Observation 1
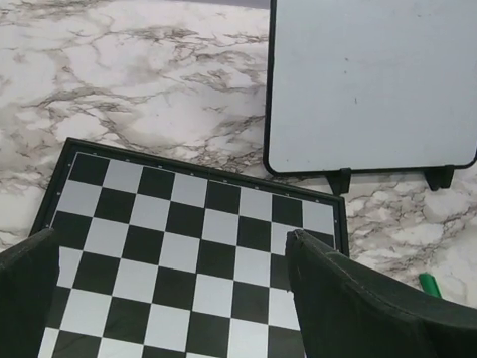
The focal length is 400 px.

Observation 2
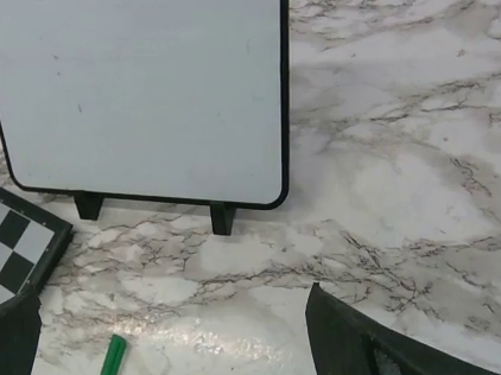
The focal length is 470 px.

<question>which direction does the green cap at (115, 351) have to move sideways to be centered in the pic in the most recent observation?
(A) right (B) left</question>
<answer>(A)</answer>
